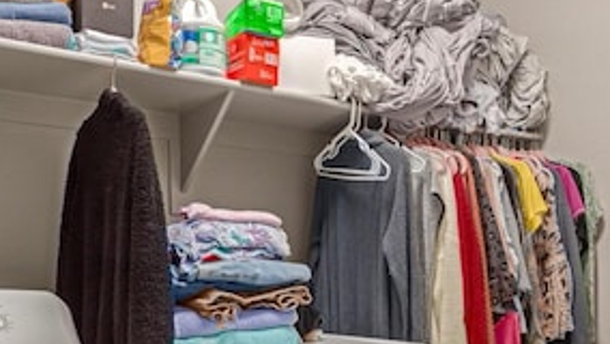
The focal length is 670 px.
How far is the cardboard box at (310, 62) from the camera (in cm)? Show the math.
Edges: (306, 35), (306, 95)
True size ≈ 17.2 cm
Size in pixels = 95 - 35 = 60 px
Distance = focal length × true size / size in pixels = 670 × 17.2 / 60 = 192.1 cm
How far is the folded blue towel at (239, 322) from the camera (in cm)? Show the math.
Edges: (172, 321), (296, 321)
True size ≈ 28.8 cm
Size in pixels = 296 - 172 = 124 px
Distance = focal length × true size / size in pixels = 670 × 28.8 / 124 = 155.6 cm
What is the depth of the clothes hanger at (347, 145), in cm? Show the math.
Edges: (353, 99), (352, 182)
True size ≈ 24.8 cm
Size in pixels = √((353 - 352)² + (182 - 99)²) = 83 px
Distance = focal length × true size / size in pixels = 670 × 24.8 / 83 = 200.2 cm
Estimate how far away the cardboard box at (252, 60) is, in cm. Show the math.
Edges: (252, 32), (252, 86)
True size ≈ 14.0 cm
Size in pixels = 86 - 32 = 54 px
Distance = focal length × true size / size in pixels = 670 × 14.0 / 54 = 173.7 cm
